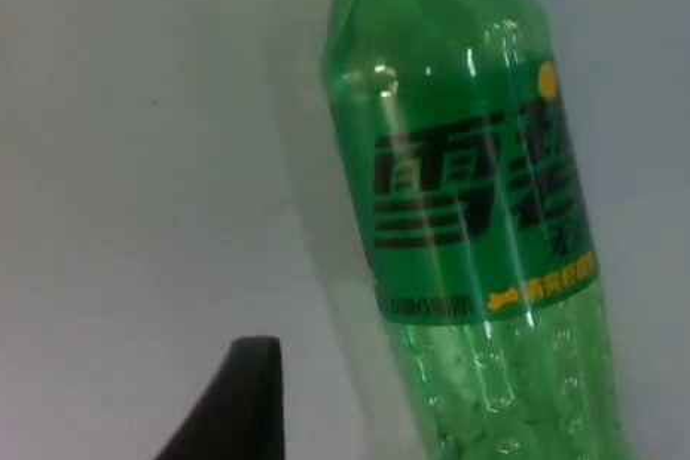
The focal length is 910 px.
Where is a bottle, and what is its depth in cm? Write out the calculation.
Position in the image: (440, 73)
Endpoints: (344, 162), (562, 114)
Size in the image = sqrt((562 - 344)^2 + (162 - 114)^2) = 223 px
Real size: about 5.7 cm
Distance = focal length * real size / size in the image = 910 * 5.7 / 223 = 23.3 cm
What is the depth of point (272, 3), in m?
0.268
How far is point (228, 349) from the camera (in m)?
0.269
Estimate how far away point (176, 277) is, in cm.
26.7
